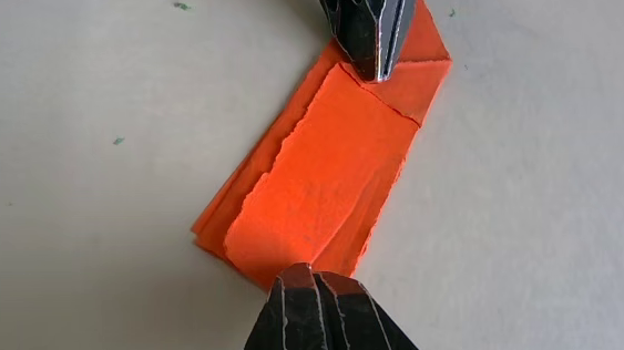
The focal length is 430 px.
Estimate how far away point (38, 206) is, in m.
0.098
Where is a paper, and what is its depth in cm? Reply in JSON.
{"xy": [318, 183], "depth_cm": 12.3}
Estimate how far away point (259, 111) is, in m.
0.124
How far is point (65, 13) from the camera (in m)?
0.115
